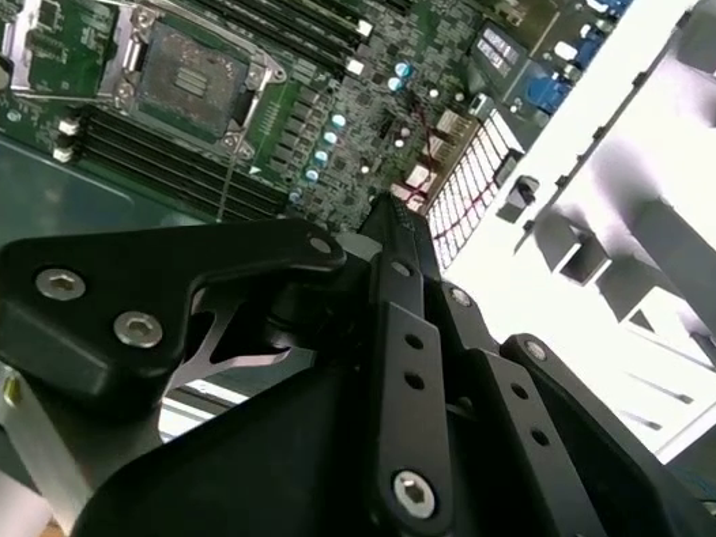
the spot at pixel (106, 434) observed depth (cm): 7
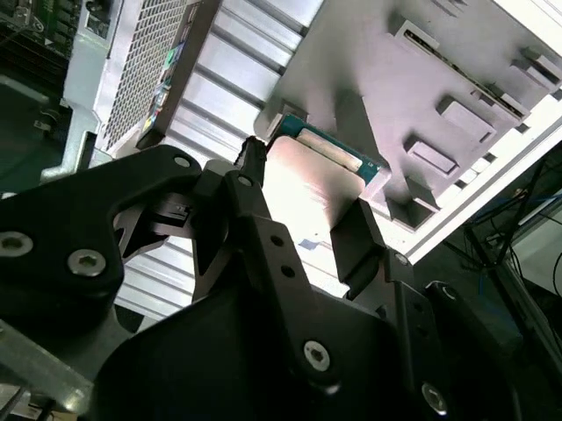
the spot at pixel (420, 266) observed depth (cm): 155
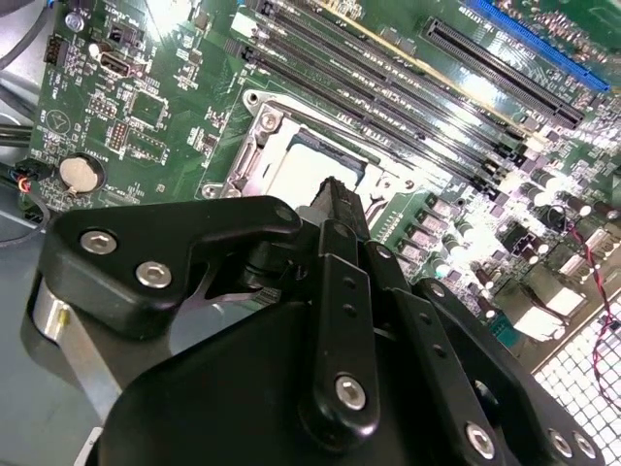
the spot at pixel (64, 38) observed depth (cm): 18
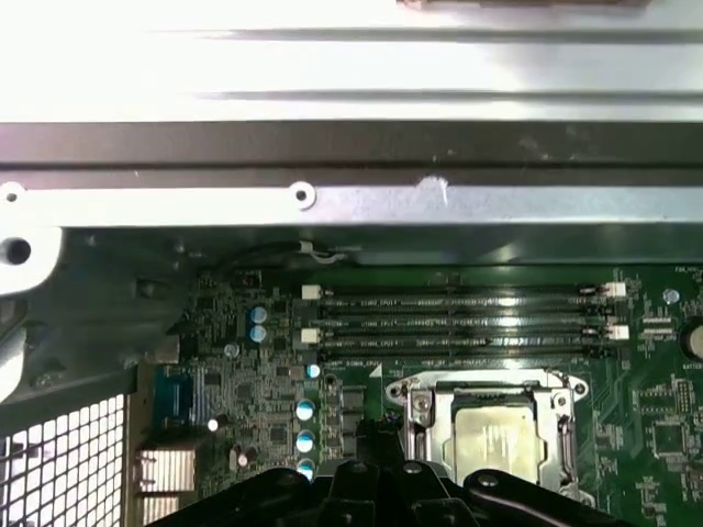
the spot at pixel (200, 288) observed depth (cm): 22
